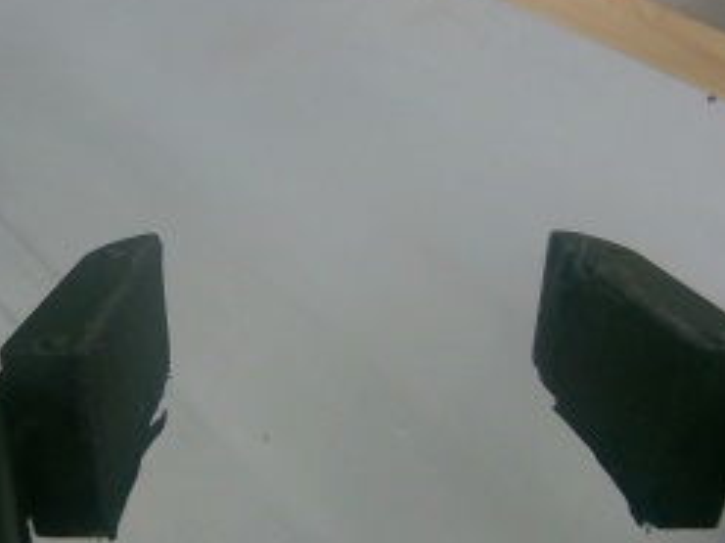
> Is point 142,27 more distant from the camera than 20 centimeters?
Yes.
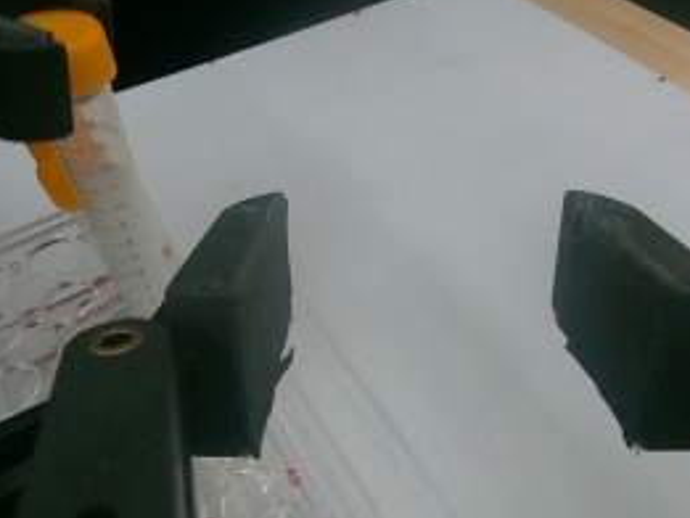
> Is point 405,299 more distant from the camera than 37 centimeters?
No.
